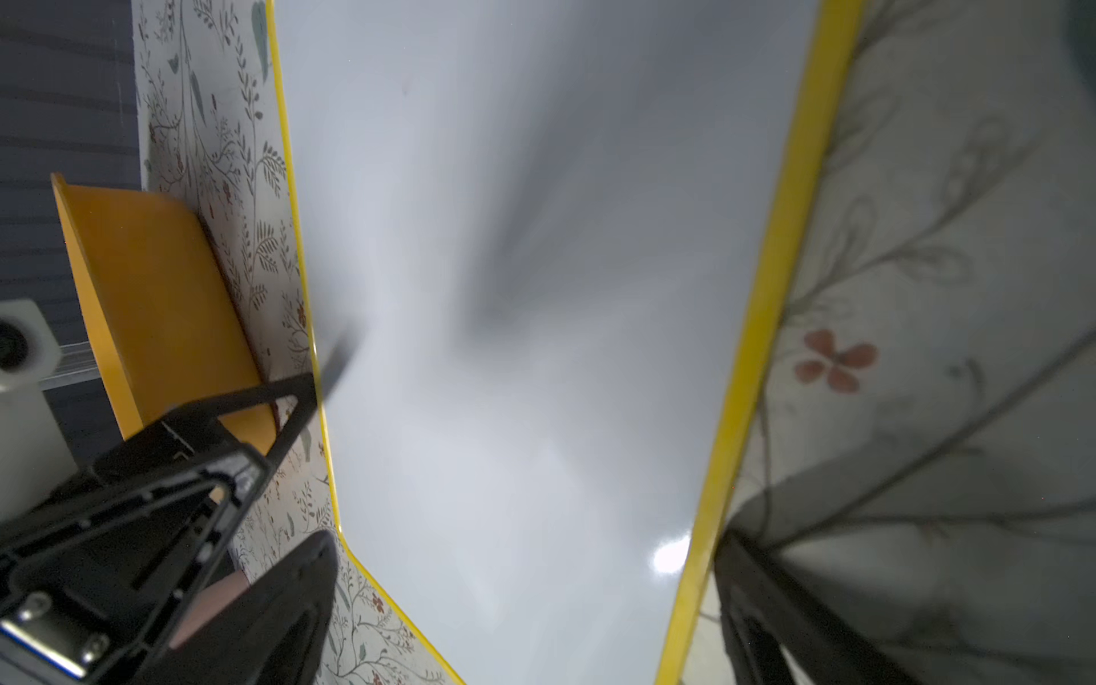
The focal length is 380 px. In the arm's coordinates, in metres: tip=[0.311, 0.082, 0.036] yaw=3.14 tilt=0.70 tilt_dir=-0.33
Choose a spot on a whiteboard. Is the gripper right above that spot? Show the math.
Whiteboard: pixel (538, 153)
Going straight down, the gripper lands at: (594, 494)
Error right in the picture ~ -0.019 m
Error up in the picture ~ 0.092 m
Picture right, in the arm's axes = (cos(yaw), sin(yaw)) = (cos(3.14), sin(3.14)) = (-1.000, 0.002)
Picture up, in the arm's axes = (-sin(yaw), cos(yaw)) = (-0.002, -1.000)
Move = error right * picture right + error up * picture up = -0.019 * (-1.000, 0.002) + 0.092 * (-0.002, -1.000) = (0.019, -0.092) m
Goal = tip + move = (0.311, 0.082) + (0.019, -0.092) = (0.330, -0.010) m
Length of the move = sqrt(0.019**2 + (-0.092)**2) = 0.094 m
Lined up (within 0.02 m)? 0.094 >= 0.02, so no
